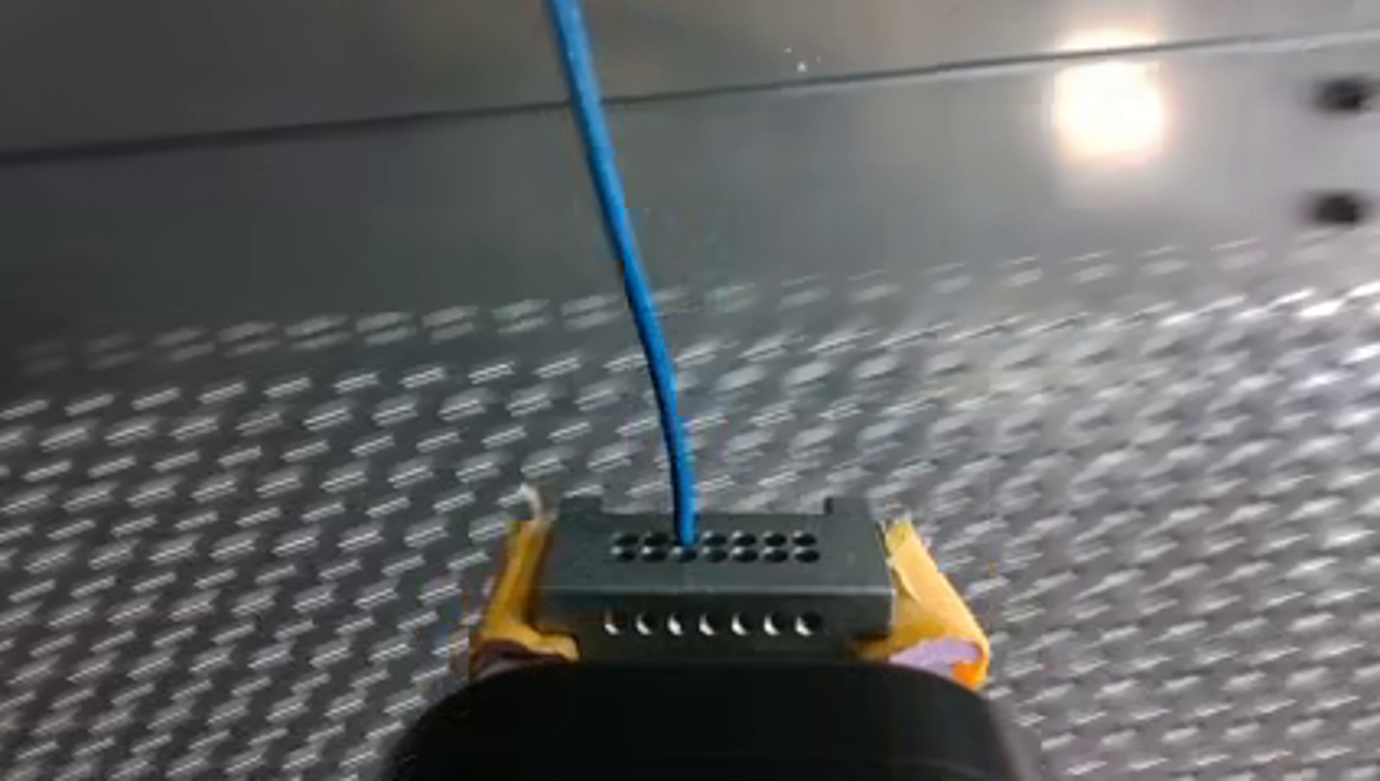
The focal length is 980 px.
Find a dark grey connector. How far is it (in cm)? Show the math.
Pixel: (717, 564)
Edges: (538, 579), (890, 579)
Apparent span = 890 - 538 = 352 px
Actual span ≈ 4.1 cm
Distance from the camera = focal length * actual span / apparent span = 980 * 4.1 / 352 = 11.4 cm
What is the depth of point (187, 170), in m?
0.26
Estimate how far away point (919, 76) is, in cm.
25.4
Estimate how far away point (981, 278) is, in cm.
27.1
